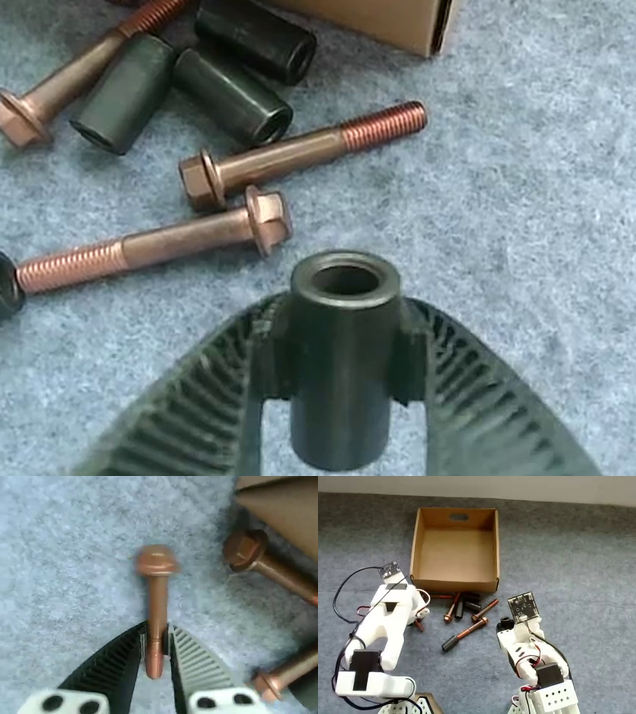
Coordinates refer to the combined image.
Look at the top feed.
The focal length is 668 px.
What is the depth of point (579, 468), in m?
0.084
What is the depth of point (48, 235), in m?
0.191
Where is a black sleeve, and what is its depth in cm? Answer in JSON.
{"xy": [340, 346], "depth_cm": 10.9}
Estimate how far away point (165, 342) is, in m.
0.184
